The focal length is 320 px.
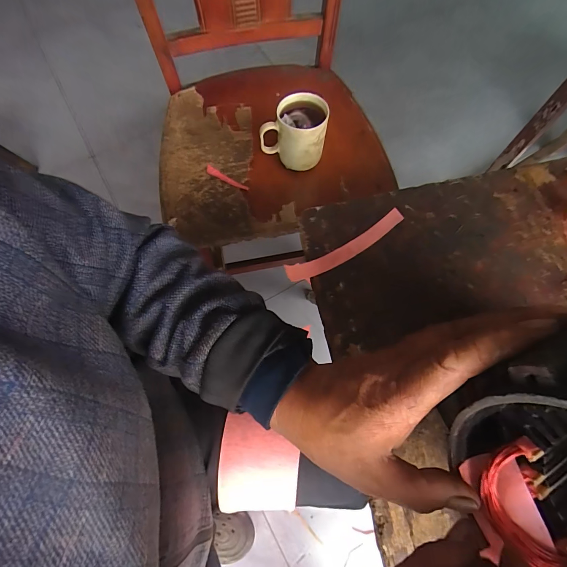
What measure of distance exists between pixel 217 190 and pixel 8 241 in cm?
44.5

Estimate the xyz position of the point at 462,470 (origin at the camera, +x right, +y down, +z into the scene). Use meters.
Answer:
(0.111, 0.117, 0.200)

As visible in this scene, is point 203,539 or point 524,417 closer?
point 524,417

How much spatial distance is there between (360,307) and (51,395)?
0.27 metres

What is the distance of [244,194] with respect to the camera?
0.58m

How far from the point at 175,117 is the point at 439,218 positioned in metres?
0.57

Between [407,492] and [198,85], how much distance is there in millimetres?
794

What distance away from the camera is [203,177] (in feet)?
1.97

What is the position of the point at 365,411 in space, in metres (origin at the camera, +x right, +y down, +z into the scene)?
(0.049, 0.077, 0.192)

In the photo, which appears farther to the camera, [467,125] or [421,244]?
[467,125]

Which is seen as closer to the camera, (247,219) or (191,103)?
(247,219)

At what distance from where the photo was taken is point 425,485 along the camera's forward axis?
0.19 meters

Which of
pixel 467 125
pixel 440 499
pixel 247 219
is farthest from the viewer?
pixel 467 125

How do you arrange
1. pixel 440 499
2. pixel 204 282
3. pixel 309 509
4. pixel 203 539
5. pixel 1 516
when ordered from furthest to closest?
pixel 309 509 → pixel 203 539 → pixel 204 282 → pixel 440 499 → pixel 1 516

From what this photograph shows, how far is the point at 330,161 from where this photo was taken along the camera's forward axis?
62.0 centimetres

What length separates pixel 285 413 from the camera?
23.2cm

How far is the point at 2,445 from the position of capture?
152 mm

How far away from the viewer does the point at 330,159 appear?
618mm

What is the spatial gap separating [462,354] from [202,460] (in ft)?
1.06

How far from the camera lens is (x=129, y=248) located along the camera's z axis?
28.1cm

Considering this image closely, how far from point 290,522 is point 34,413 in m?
0.81

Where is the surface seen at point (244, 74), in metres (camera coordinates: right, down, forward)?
(-0.089, -0.471, 0.729)

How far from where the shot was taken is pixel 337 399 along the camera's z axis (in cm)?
20.9
